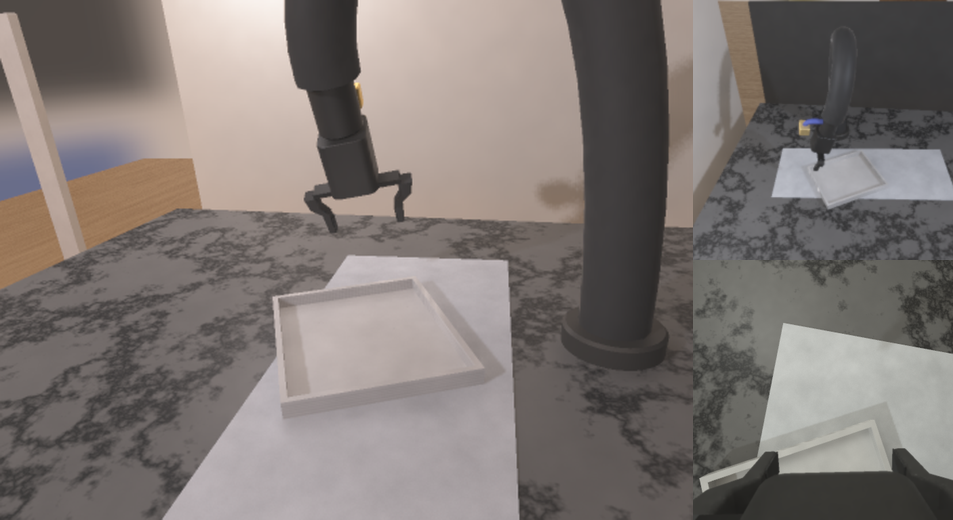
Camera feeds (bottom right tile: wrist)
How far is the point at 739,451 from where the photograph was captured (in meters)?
0.205

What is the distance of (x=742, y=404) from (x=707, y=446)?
0.176ft

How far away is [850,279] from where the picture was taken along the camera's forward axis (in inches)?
9.79

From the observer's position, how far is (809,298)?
0.240 m

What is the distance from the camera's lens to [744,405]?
0.213m

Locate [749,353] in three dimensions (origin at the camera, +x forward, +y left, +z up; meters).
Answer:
(0.223, 0.083, 0.041)

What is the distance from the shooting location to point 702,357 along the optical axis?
21.8 centimetres

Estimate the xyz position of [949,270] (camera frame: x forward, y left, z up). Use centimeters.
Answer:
(26.4, -17.9, 16.7)

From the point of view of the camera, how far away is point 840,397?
0.221 meters

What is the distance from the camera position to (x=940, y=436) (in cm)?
22.2

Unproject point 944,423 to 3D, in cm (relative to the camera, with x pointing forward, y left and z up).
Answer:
(22.5, -14.6, -4.0)

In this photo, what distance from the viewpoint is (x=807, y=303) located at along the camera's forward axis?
238mm

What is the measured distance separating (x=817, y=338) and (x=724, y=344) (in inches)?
4.16

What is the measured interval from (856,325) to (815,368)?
76 mm

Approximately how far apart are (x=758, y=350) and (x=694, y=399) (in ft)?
0.279

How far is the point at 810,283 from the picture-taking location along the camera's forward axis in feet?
0.798
